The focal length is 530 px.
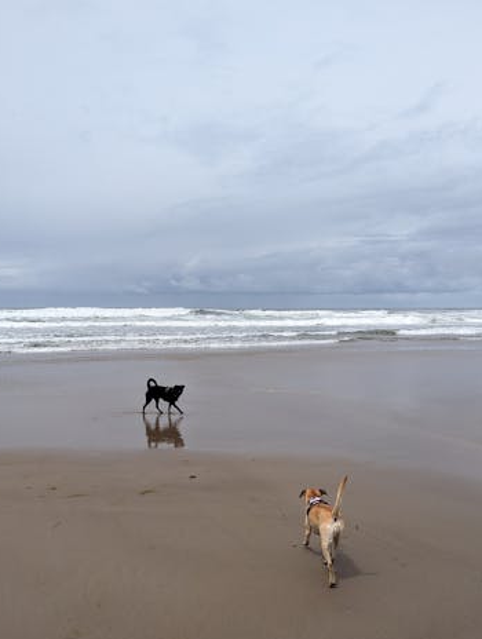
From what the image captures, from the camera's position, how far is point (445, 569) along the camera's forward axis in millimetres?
3951

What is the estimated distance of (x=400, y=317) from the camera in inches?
2420

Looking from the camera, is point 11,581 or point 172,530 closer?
point 11,581

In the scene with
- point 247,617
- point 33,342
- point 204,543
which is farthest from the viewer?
point 33,342

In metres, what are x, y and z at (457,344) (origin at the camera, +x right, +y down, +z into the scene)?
(10.91, 1.31, 26.54)

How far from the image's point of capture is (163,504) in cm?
529

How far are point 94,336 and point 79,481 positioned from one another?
25294 mm

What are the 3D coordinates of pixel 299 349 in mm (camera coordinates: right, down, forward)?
(2646, 1374, 23998)

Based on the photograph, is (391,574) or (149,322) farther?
(149,322)

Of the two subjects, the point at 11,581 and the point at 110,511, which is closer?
the point at 11,581

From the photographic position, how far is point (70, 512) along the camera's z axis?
5.04 meters

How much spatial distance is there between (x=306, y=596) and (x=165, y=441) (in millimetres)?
5095

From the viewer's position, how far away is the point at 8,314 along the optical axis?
5473cm

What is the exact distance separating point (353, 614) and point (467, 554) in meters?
1.44

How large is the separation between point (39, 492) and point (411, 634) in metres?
4.10

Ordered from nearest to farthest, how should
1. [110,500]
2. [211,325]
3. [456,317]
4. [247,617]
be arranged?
[247,617] → [110,500] → [211,325] → [456,317]

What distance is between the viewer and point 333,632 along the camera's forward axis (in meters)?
3.13

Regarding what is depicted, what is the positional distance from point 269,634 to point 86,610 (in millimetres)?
1220

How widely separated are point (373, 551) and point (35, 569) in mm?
2678

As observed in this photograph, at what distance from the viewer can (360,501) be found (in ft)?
17.8

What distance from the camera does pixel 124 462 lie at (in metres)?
7.02

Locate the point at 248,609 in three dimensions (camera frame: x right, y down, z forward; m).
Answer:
(0.05, 1.94, 3.41)

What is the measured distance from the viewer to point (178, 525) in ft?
15.7
